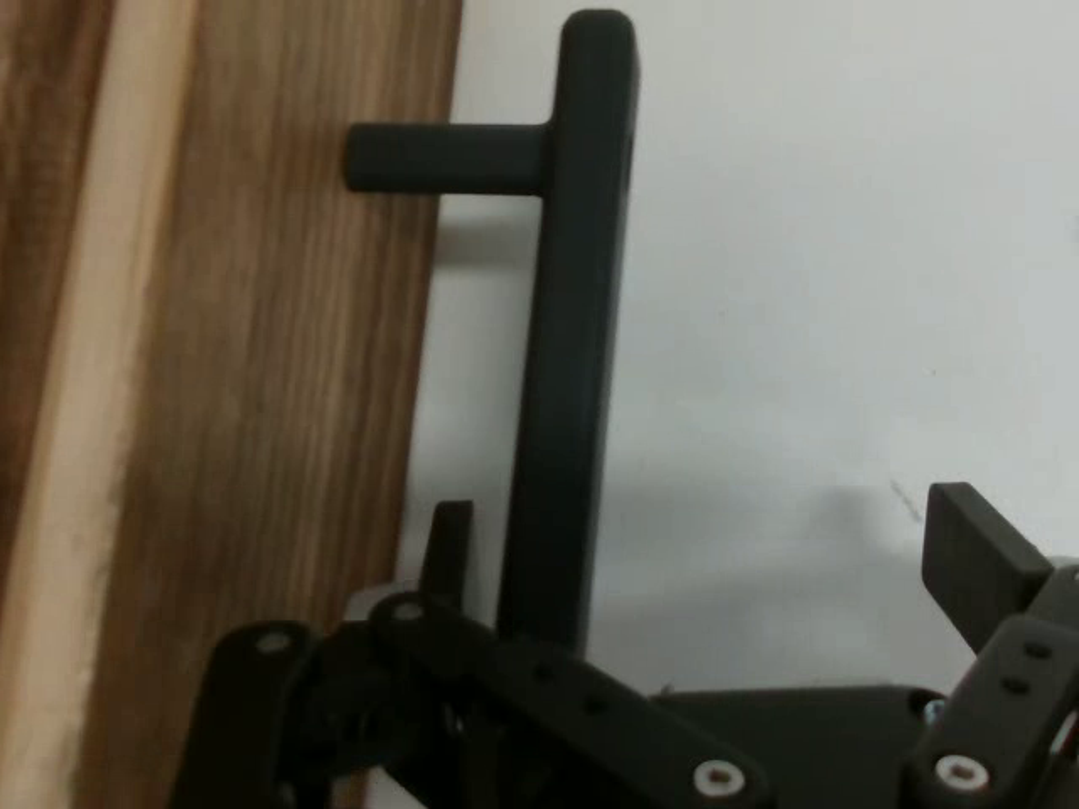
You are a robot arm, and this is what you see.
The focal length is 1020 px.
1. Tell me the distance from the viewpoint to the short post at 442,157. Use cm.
18.4
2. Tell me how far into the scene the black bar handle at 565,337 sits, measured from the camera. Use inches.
6.8
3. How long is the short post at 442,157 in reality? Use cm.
3.8
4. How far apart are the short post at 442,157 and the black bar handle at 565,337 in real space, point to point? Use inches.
1.6
